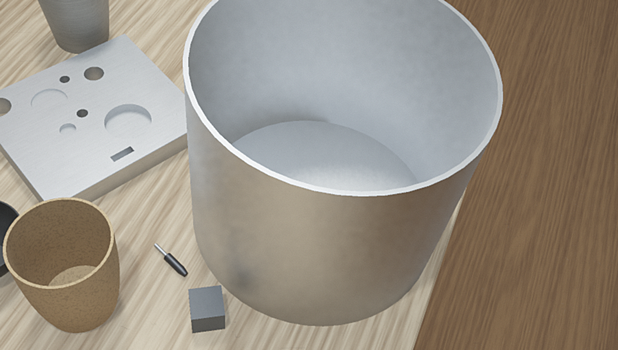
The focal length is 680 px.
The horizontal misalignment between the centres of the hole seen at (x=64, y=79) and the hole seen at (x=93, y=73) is 3.2 cm.
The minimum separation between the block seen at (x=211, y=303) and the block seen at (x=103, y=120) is 15.2 cm.
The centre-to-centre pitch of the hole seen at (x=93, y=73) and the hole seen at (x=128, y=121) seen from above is 8.1 cm.
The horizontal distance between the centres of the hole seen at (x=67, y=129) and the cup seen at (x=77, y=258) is 18.6 cm.
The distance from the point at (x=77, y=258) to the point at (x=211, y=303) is 13.6 cm.
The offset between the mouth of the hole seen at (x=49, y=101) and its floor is 0.3 cm.
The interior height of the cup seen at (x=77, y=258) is 9.9 cm.
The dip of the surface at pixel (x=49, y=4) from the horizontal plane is 83°.
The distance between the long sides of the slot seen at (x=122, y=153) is 0.8 cm.
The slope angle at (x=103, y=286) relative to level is 88°.
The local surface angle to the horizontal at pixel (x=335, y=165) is 0°.
